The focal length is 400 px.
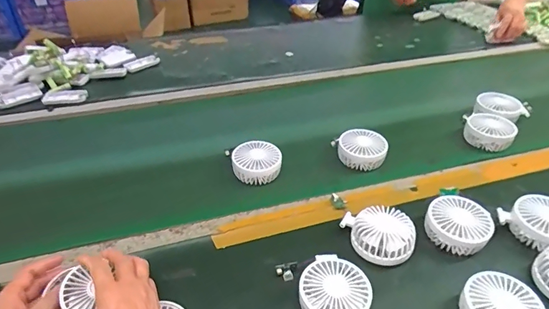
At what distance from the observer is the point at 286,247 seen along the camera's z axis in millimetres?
600

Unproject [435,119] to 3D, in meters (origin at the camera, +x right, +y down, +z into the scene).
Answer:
(0.353, -0.077, 0.897)

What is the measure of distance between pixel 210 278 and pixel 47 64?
2.624 feet

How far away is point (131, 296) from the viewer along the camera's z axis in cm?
44.8

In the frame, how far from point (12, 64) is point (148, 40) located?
1.351 feet

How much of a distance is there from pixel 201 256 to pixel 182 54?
2.464 feet

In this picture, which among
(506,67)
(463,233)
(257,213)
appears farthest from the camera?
(506,67)

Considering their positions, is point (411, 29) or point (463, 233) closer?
point (463, 233)

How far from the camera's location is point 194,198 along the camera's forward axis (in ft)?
2.57

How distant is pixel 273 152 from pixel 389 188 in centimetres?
21.0

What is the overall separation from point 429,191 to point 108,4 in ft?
5.64

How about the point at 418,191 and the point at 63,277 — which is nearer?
the point at 63,277

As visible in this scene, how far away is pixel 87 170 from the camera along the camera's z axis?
745 millimetres

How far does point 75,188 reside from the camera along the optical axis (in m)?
0.73

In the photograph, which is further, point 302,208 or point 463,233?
point 302,208

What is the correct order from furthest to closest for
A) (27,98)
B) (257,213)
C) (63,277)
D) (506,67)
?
(506,67) → (27,98) → (257,213) → (63,277)

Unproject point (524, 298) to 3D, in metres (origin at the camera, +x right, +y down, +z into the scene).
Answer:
(0.305, 0.176, 0.500)

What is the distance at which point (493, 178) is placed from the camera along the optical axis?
28.90 inches

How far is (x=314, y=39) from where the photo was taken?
4.257 feet

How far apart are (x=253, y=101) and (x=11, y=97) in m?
0.60

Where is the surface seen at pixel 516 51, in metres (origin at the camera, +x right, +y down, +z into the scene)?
(0.717, -0.305, 1.228)

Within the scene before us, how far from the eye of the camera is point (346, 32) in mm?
1439

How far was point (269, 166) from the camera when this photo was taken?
2.298 ft
